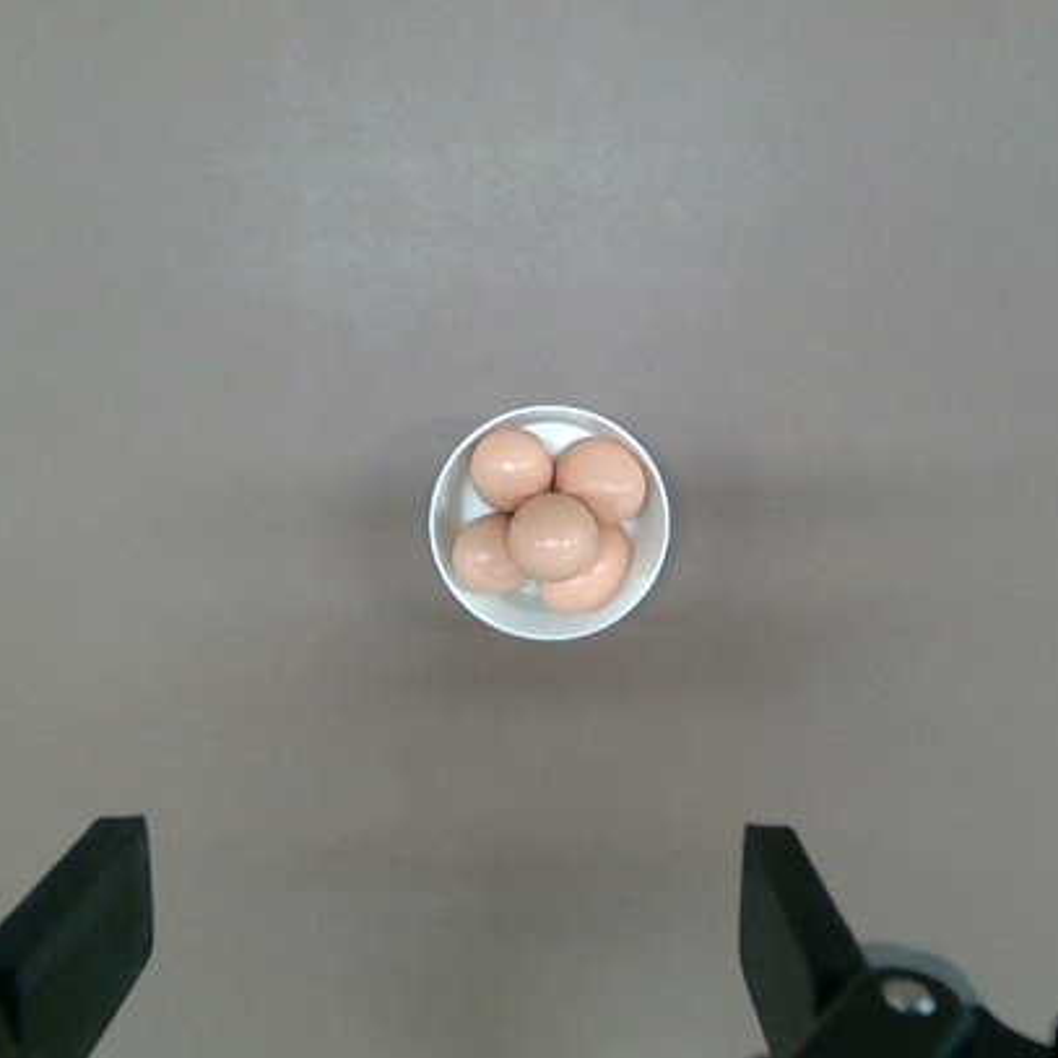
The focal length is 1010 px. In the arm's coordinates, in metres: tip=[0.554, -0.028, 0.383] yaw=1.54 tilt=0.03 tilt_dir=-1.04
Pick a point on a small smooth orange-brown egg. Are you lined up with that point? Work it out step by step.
Small smooth orange-brown egg: pixel (552, 529)
Going straight down, the gripper lands at: (510, 516)
Offset right in the picture: about 0.019 m
Offset up in the picture: about -0.003 m
Picture right, in the arm's axes = (cos(yaw), sin(yaw)) = (cos(1.54), sin(1.54)) = (0.031, 1.000)
Picture up, in the arm's axes = (-sin(yaw), cos(yaw)) = (-1.000, 0.031)
Move = offset right * picture right + offset up * picture up = 0.019 * (0.031, 1.000) + (-0.003) * (-1.000, 0.031) = (0.004, 0.019) m
Goal = tip + move = (0.554, -0.028) + (0.004, 0.019) = (0.558, -0.009) m
Distance to move = sqrt(0.004^2 + 0.019^2) = 0.019 m
Lined up (within 0.02 m)? 0.019 < 0.02, so yes
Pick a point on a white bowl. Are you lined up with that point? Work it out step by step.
White bowl: pixel (518, 612)
Going straight down, the gripper lands at: (510, 516)
Offset right in the picture: about 0.002 m
Offset up in the picture: about -0.054 m
Picture right, in the arm's axes = (cos(yaw), sin(yaw)) = (cos(1.54), sin(1.54)) = (0.031, 1.000)
Picture up, in the arm's axes = (-sin(yaw), cos(yaw)) = (-1.000, 0.031)
Move = offset right * picture right + offset up * picture up = 0.002 * (0.031, 1.000) + (-0.054) * (-1.000, 0.031) = (0.054, 0.000) m
Goal = tip + move = (0.554, -0.028) + (0.054, 0.000) = (0.608, -0.028) m
Distance to move = sqrt(0.054^2 + 0.000^2) = 0.054 m
Lined up (within 0.02 m)? 0.054 >= 0.02, so no
